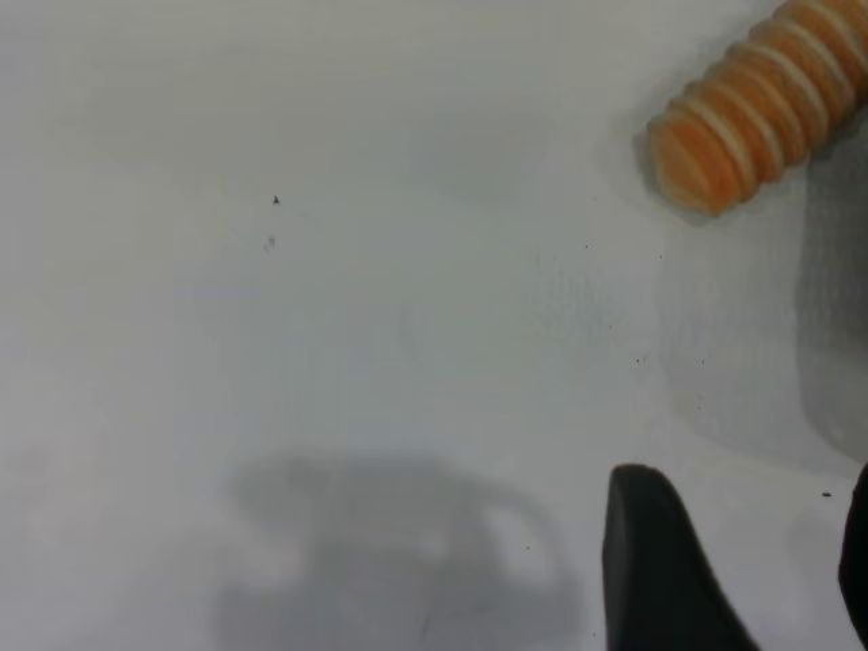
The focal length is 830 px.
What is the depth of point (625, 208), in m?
0.415
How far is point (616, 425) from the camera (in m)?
0.394
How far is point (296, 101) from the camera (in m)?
0.419
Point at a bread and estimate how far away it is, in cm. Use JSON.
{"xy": [788, 84], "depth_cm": 38.6}
